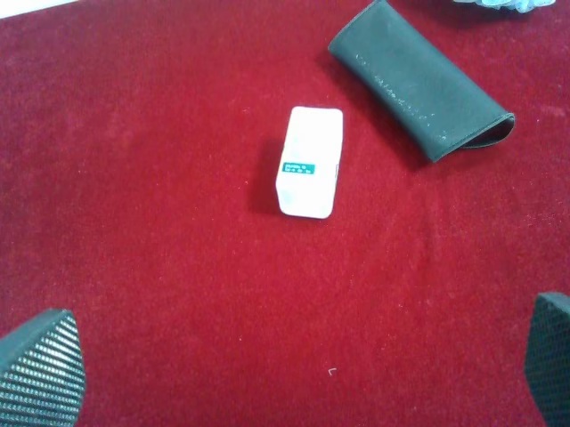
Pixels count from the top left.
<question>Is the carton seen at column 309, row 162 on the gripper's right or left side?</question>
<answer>right</answer>
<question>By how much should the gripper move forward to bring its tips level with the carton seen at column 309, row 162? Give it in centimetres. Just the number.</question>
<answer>28.4</answer>
